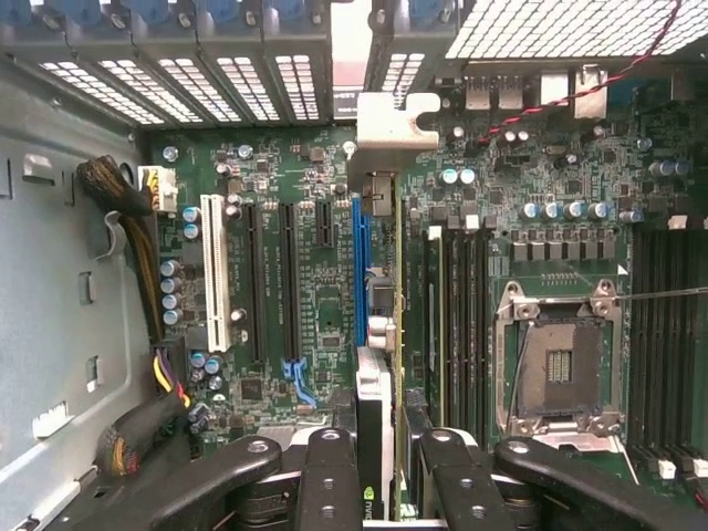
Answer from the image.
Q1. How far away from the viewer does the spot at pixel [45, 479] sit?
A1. approximately 15.9 cm

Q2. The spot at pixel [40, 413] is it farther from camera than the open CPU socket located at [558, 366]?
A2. nope

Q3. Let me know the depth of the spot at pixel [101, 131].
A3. approximately 20.4 cm

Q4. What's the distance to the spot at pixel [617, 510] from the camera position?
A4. approximately 7.8 cm

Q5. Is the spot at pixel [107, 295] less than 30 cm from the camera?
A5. yep

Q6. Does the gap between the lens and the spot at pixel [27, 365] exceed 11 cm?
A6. yep

